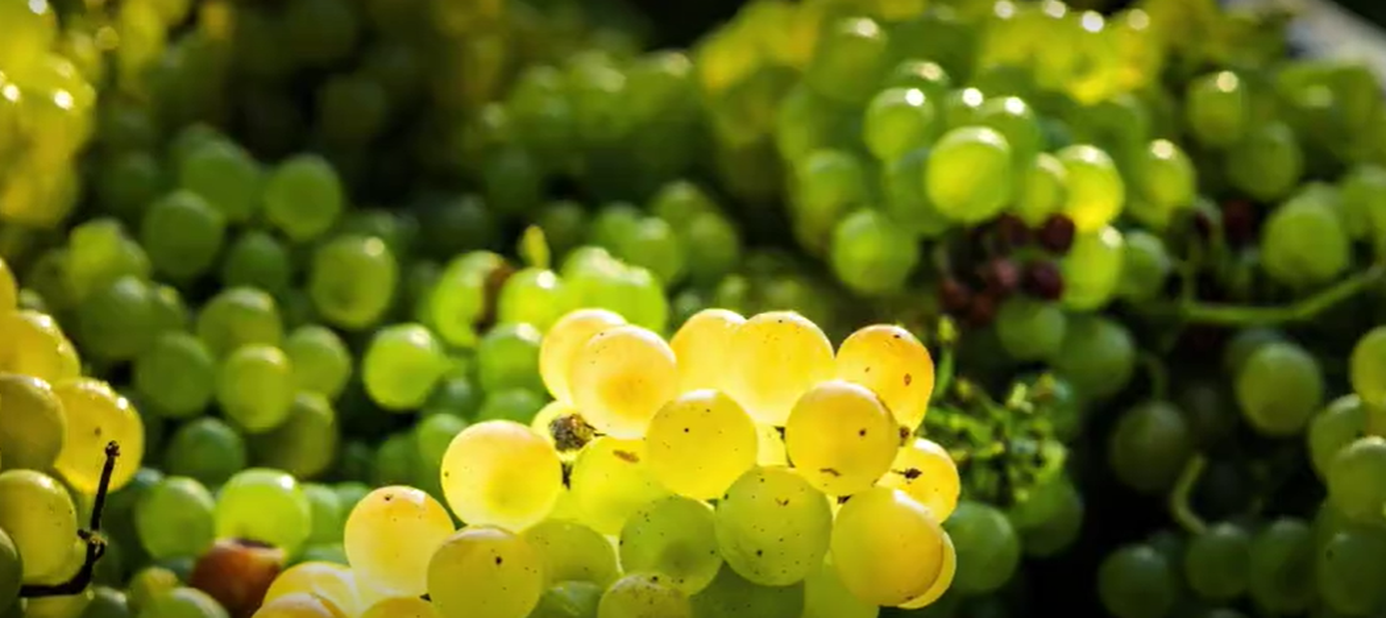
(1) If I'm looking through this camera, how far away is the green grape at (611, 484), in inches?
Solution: 10.7
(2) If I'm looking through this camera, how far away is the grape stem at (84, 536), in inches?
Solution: 10.6
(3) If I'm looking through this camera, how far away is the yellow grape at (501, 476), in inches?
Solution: 10.6
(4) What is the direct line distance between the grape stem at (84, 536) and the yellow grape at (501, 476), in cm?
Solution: 4.8
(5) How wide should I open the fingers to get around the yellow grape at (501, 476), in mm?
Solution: 14
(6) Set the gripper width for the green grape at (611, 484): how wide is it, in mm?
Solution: 11
